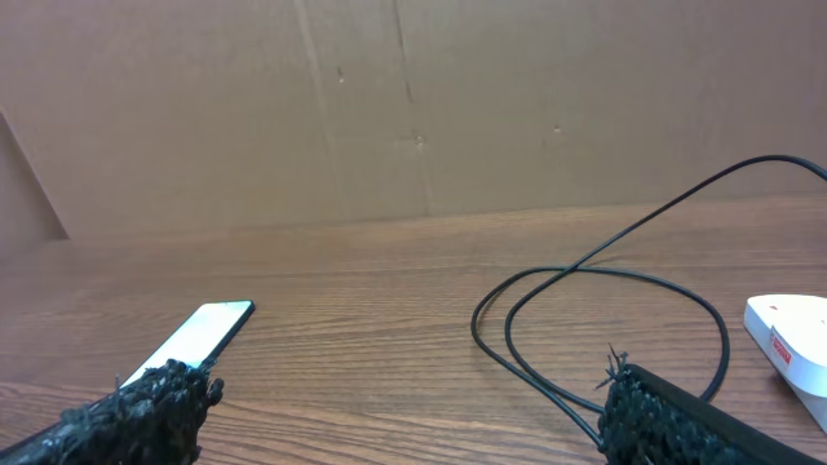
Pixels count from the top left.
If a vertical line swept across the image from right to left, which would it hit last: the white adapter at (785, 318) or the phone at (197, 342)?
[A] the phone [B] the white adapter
[A] the phone
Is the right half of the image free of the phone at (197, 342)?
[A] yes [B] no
[A] yes
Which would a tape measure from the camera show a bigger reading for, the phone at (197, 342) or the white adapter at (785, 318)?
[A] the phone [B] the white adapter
[A] the phone
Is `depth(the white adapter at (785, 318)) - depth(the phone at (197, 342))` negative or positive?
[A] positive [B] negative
[B] negative
